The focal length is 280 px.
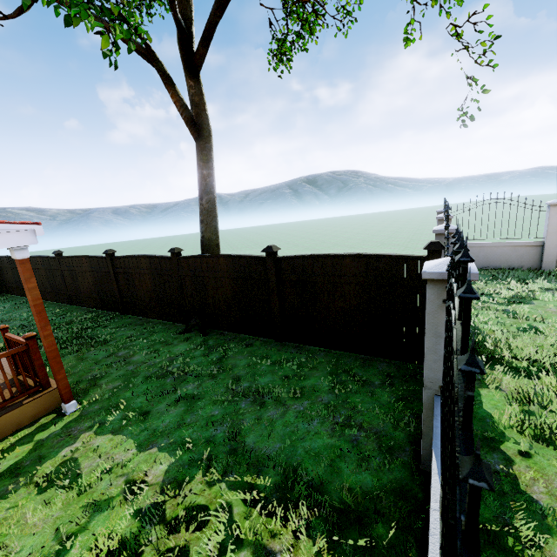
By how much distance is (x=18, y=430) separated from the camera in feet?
14.6

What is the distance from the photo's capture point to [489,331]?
6.04m

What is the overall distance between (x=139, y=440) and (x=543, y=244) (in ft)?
42.9

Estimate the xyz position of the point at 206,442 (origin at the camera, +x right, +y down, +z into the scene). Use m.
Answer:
(-0.99, 2.26, 3.84)

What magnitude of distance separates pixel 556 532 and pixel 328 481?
6.62 feet

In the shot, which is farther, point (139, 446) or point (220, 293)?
point (220, 293)

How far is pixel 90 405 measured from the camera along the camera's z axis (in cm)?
489

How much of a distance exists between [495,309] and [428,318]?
19.3 feet

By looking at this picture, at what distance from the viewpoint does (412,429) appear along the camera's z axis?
368cm

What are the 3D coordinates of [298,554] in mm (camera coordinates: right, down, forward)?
(184, 2480, 2500)

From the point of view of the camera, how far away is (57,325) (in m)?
9.12

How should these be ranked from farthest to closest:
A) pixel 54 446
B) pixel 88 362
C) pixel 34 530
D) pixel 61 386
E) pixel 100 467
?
pixel 88 362, pixel 61 386, pixel 54 446, pixel 100 467, pixel 34 530

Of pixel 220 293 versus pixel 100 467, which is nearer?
pixel 100 467

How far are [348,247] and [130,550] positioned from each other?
19491mm

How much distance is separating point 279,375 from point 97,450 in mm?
2925

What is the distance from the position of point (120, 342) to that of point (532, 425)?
835 cm

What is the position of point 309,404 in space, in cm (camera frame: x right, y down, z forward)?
(49, 198, 438)

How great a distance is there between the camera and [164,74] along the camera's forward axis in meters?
6.50

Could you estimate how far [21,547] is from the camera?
9.11 ft

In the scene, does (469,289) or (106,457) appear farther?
(106,457)

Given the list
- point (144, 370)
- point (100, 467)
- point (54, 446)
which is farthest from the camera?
point (144, 370)

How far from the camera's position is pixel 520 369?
4.68 m

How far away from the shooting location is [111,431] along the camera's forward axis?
417 centimetres
